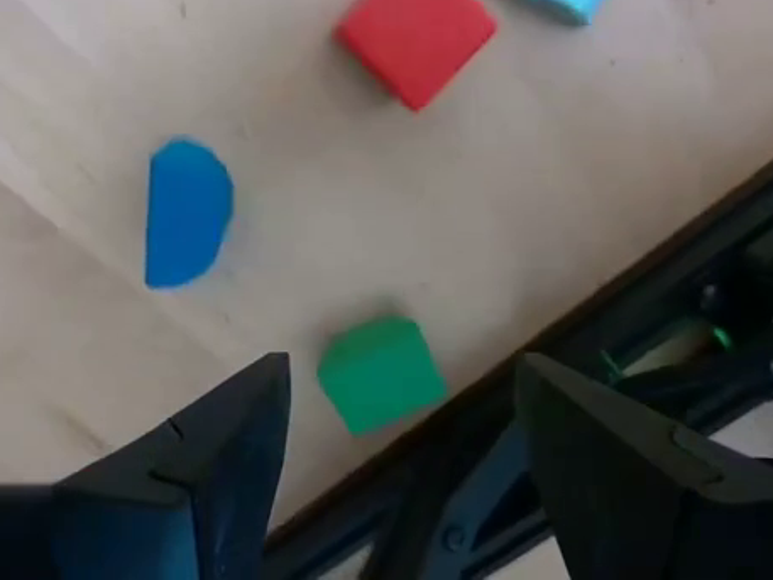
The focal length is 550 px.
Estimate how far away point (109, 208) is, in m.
0.176
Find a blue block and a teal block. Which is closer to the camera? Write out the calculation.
Blue block: at (188, 173), depth ≈ 15.0 cm
Teal block: at (379, 377), depth ≈ 18.8 cm
Depths: 15.0 < 18.8
Closer: blue block
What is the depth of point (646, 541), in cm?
6.6
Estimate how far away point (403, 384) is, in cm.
19.0
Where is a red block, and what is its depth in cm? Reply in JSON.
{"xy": [418, 24], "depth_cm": 13.3}
